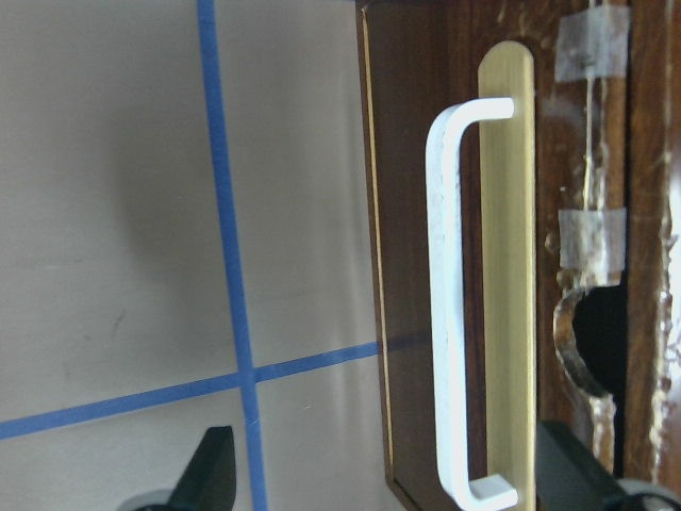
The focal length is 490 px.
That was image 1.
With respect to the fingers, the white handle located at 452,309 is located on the right.
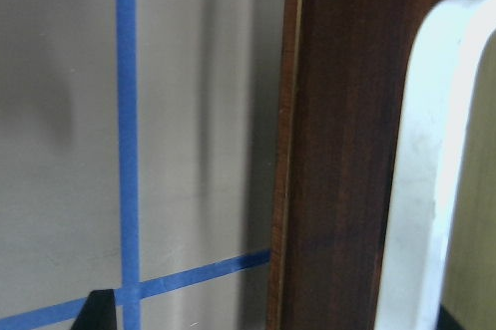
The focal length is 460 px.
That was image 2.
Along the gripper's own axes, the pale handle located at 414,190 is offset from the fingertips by 38 mm to the right, 47 mm up and 37 mm back.
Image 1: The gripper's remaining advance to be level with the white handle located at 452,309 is 32 mm.
